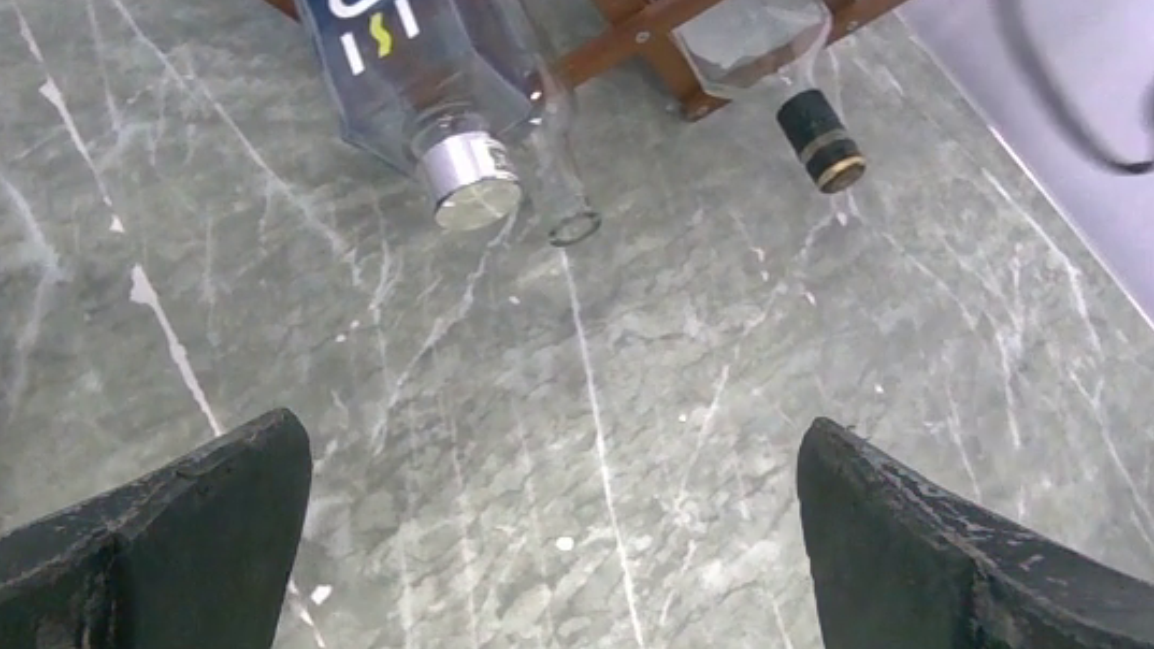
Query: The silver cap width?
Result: 3.0 cm
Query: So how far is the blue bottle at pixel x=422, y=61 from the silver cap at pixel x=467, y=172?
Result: 4.2 cm
